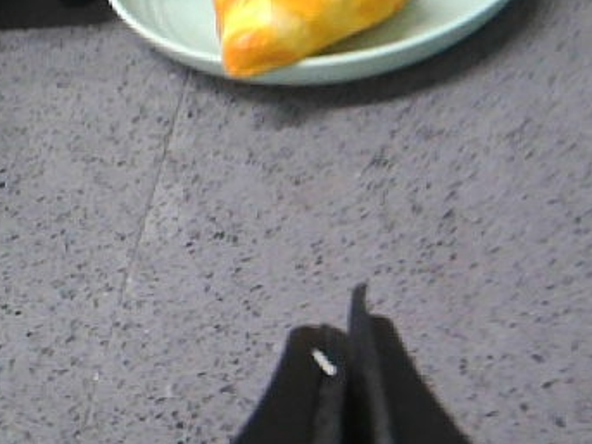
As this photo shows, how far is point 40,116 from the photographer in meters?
0.354

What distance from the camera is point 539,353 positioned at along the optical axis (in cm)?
25.0

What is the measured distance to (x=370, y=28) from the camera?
0.345m

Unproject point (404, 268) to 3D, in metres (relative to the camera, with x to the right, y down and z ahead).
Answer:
(0.035, 0.015, 0.277)

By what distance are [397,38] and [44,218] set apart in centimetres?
15.4

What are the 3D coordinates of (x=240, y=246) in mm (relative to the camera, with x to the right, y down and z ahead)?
(-19, 8, 294)

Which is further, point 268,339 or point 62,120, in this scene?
point 62,120

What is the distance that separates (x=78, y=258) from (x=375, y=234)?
0.341 ft

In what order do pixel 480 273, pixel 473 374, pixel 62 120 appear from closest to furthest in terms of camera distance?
pixel 473 374, pixel 480 273, pixel 62 120

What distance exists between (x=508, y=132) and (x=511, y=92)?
0.071ft

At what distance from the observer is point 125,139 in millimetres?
338

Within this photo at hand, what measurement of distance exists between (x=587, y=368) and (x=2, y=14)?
12.23 inches

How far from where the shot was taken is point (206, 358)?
268 mm

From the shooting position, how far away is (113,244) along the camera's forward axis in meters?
0.303

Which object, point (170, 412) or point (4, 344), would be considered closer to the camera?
point (170, 412)

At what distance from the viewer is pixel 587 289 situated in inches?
10.26

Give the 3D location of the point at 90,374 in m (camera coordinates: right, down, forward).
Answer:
(-0.063, 0.047, 0.271)

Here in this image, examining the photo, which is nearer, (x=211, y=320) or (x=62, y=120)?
(x=211, y=320)

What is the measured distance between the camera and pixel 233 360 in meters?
0.265

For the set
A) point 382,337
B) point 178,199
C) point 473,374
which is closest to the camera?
point 382,337

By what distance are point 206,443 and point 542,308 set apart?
0.352ft

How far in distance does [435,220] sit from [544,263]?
0.127 feet

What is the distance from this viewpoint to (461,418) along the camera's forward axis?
24.2 cm
